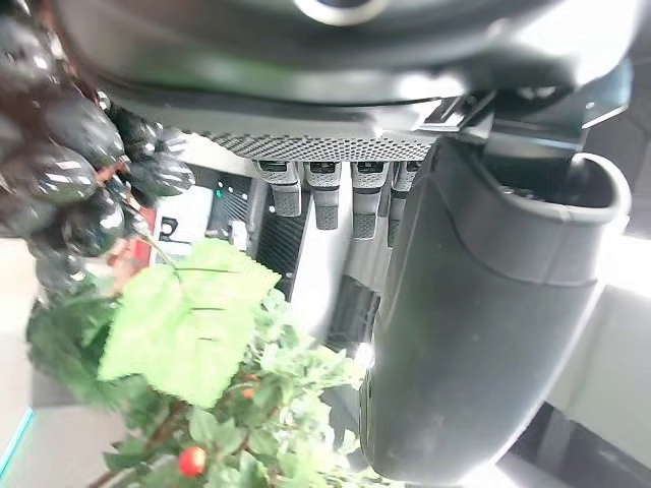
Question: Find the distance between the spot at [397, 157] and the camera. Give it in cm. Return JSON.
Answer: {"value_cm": 9.2}

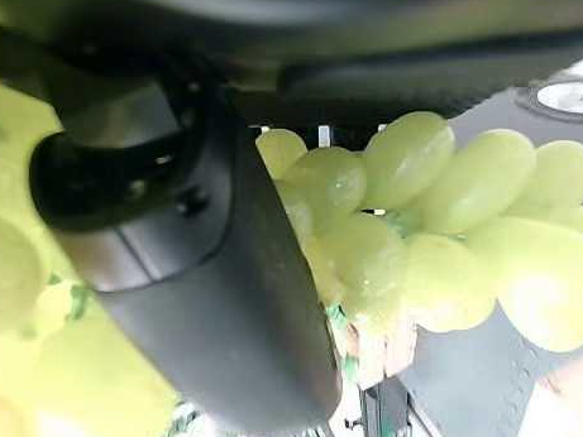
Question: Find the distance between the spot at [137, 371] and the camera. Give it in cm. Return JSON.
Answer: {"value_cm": 6.7}

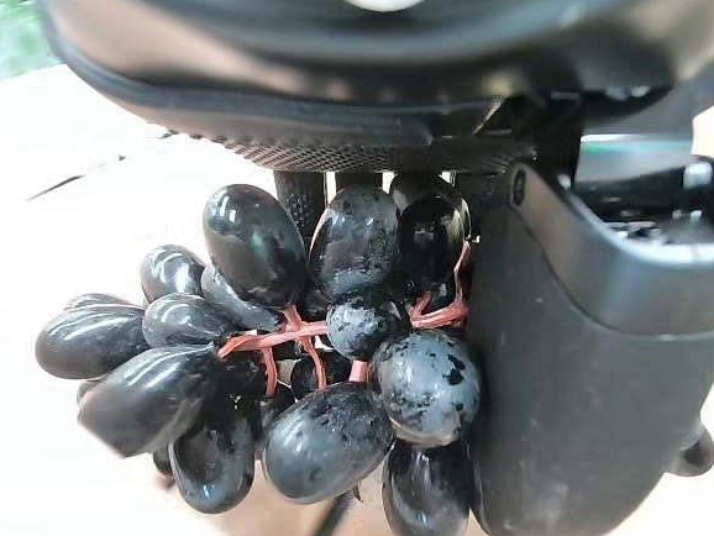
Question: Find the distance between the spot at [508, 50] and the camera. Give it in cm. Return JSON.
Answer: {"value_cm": 4.3}

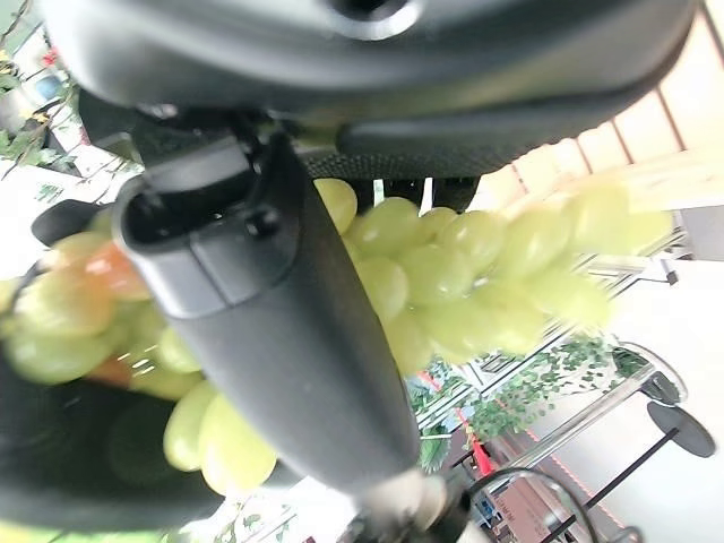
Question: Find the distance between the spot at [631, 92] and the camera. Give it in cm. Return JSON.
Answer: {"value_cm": 5.4}

